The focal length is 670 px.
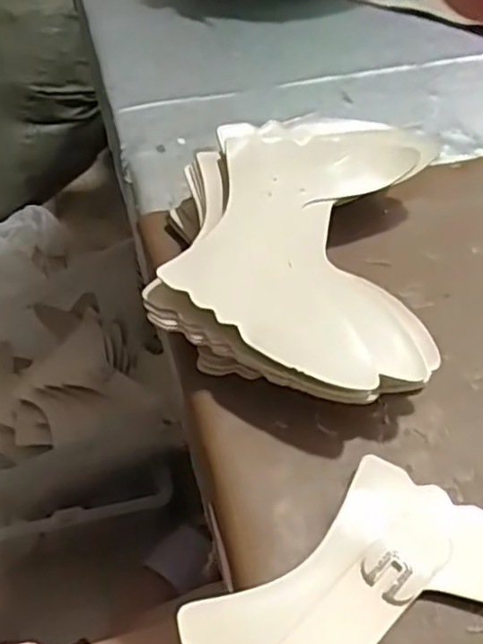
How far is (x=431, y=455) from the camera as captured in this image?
395mm

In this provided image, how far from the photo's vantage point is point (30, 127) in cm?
135.7

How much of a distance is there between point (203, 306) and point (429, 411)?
0.154 meters

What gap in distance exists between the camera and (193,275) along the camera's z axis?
0.401 meters

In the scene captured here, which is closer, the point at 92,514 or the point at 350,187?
the point at 350,187

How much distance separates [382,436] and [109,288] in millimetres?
668

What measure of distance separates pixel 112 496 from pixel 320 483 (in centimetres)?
60.6

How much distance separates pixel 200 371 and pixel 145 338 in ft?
2.100

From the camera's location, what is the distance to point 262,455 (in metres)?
0.393

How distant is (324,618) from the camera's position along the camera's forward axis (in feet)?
1.090

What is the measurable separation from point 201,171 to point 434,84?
29.9cm

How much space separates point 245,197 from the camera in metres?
0.446

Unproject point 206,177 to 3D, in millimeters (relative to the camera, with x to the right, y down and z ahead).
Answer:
(-24, -101, 468)

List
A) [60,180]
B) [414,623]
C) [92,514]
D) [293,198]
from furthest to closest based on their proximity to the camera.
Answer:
1. [60,180]
2. [92,514]
3. [293,198]
4. [414,623]

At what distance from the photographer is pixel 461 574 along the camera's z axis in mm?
344

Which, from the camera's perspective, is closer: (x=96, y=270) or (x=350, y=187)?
(x=350, y=187)

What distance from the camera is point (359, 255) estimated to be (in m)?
0.485

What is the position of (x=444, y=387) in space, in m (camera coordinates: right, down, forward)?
(0.129, 0.042, 0.426)

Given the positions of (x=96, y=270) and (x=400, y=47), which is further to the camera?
(x=96, y=270)

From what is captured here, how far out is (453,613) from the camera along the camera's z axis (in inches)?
13.31

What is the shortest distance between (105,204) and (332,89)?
40.05 inches

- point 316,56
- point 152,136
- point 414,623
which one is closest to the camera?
point 414,623

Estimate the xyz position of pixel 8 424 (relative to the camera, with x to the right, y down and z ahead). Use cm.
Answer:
(-33.9, 14.9, 98.2)
